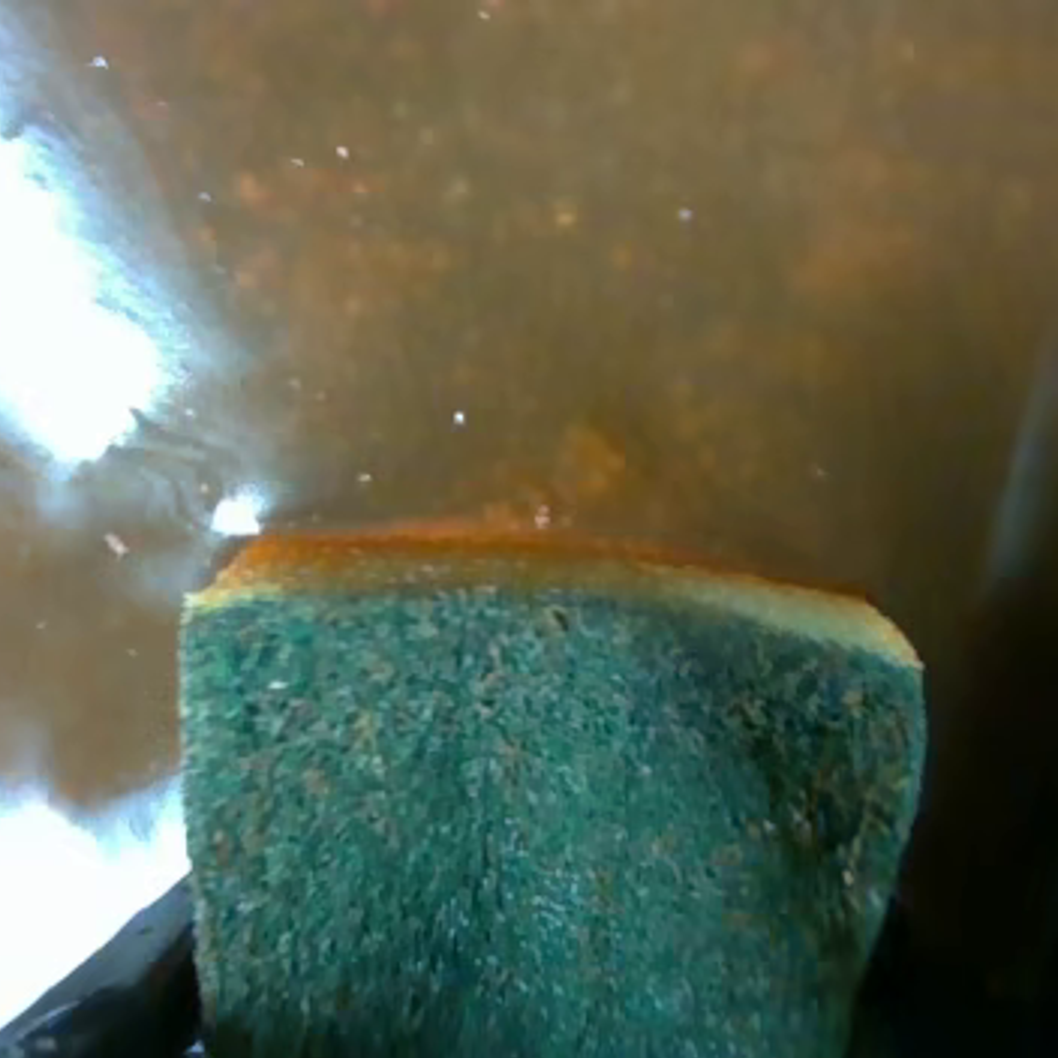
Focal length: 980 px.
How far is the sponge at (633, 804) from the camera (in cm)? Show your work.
Physical size ≈ 5.0 cm
Edge pixels: (184, 804), (915, 804)
Size in the image = 915 - 184 = 731 px
Depth = focal length · physical size / size in the image = 980 · 5.0 / 731 = 6.7 cm
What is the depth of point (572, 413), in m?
0.093
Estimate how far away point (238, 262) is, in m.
0.090
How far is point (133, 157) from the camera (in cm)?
8.9
